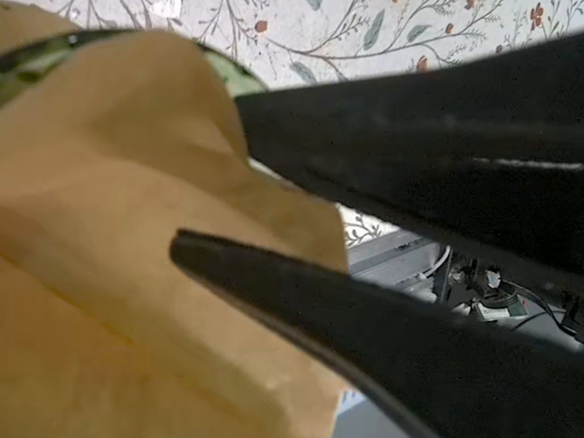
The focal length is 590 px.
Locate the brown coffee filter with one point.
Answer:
(35, 394)

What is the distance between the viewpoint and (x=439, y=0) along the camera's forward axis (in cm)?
39.4

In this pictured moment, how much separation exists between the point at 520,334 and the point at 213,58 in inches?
2.05

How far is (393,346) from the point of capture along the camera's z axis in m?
0.069

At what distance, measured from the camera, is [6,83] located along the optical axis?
0.068m

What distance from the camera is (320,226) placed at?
0.382ft

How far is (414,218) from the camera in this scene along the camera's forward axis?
10.3cm

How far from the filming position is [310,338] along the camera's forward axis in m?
0.075

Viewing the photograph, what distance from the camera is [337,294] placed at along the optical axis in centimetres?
7.5

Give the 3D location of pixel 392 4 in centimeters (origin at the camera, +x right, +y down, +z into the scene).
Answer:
(5.5, -11.6, 36.2)

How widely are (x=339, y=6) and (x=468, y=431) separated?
0.296 meters

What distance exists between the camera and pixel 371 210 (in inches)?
4.16

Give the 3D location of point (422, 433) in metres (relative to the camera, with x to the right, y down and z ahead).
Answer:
(0.014, 0.022, 0.068)
